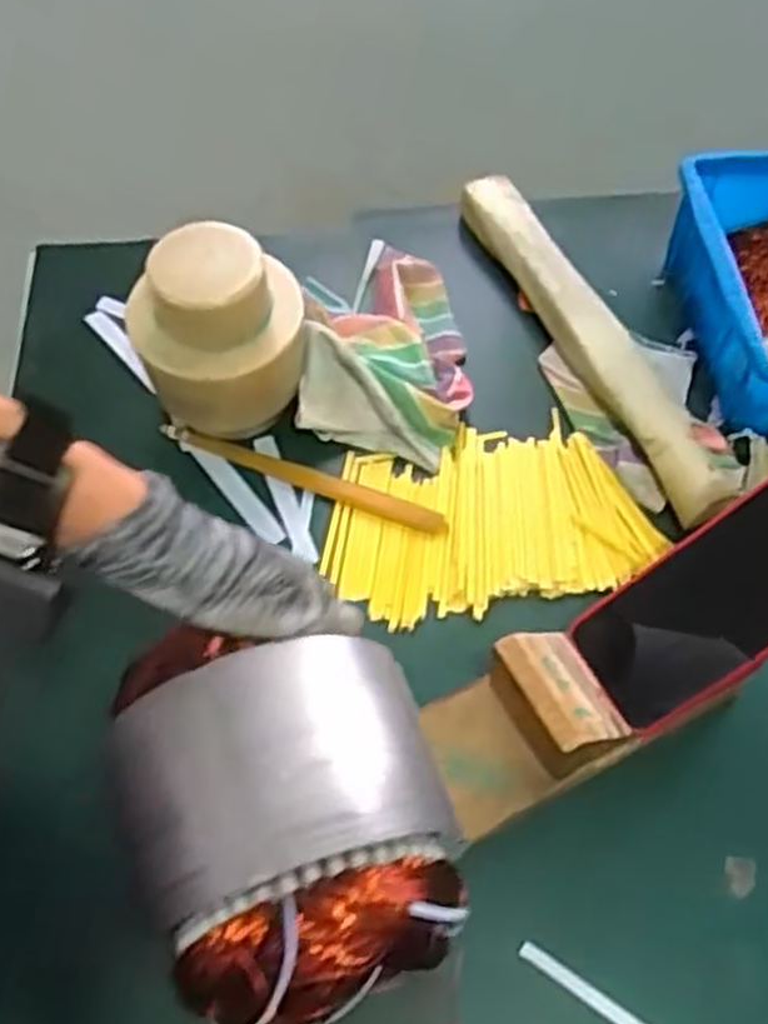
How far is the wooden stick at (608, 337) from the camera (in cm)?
70.5
